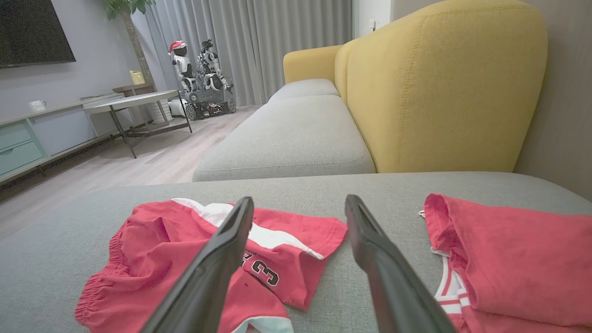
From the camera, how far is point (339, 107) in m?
1.146

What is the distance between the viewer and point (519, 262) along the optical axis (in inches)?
7.97

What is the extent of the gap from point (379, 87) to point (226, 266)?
0.662m

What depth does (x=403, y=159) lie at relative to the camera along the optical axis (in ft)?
1.819

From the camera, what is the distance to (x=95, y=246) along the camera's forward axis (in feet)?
1.123

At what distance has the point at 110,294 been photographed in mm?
229

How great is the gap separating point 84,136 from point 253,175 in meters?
2.375

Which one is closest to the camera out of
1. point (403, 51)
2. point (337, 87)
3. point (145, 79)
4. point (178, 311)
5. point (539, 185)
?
point (178, 311)

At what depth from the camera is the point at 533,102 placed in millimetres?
451

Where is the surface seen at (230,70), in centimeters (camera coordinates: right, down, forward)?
(-103.4, -181.5, 356.5)

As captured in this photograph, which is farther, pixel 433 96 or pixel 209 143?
pixel 209 143

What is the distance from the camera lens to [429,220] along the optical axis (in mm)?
289

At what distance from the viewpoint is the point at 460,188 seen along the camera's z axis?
0.386 m

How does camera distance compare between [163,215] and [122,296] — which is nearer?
[122,296]

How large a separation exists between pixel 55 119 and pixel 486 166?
2.828 metres

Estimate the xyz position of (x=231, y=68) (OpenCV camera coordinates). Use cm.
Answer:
(-102.4, -183.8, 355.1)

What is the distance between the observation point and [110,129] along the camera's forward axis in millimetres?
2340

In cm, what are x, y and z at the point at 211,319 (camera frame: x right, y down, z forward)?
(-2.4, 3.8, 6.3)

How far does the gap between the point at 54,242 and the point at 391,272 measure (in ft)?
1.766

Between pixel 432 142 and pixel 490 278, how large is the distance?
0.389 metres

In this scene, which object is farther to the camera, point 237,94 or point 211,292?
point 237,94

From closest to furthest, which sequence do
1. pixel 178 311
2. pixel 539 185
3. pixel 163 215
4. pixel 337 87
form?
pixel 178 311, pixel 163 215, pixel 539 185, pixel 337 87
